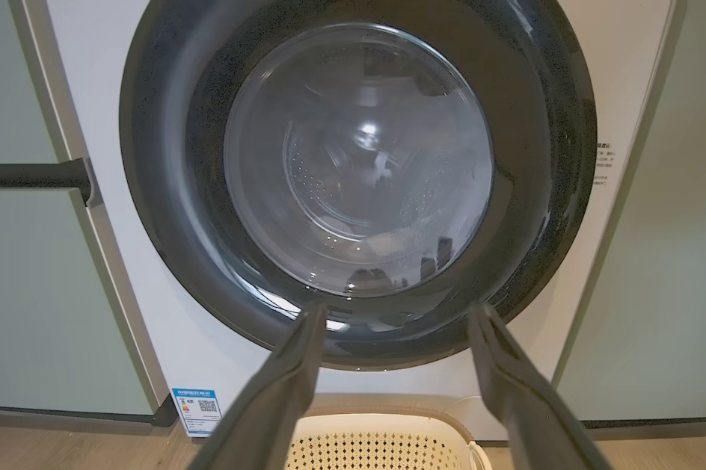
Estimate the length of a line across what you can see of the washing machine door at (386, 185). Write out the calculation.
Actual size ≈ 46.8 cm
Opposite edges: (129, 185), (589, 185)
Size in the image = 589 - 129 = 460 px
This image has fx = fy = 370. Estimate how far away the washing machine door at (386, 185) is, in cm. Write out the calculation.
Depth = focal length * actual size / size in the image = 370 * 46.8 / 460 = 37.6 cm
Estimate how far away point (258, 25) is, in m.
0.33
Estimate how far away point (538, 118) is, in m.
0.35
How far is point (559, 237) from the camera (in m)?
0.39
